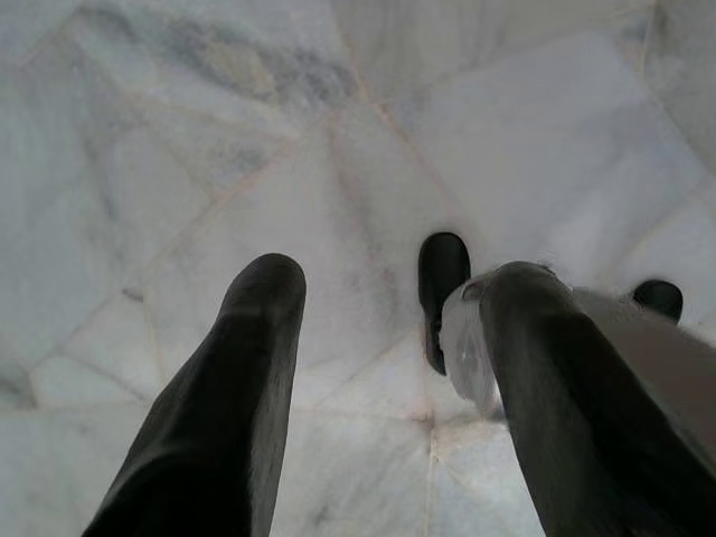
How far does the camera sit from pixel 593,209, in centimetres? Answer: 61.1 cm.
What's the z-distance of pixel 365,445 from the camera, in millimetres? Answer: 653 mm.
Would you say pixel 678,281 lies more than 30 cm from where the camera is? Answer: Yes.
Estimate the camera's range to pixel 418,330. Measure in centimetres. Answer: 63.4 cm.
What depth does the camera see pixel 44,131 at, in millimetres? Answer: 630 mm.
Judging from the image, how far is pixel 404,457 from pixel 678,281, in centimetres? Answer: 45.3 cm.
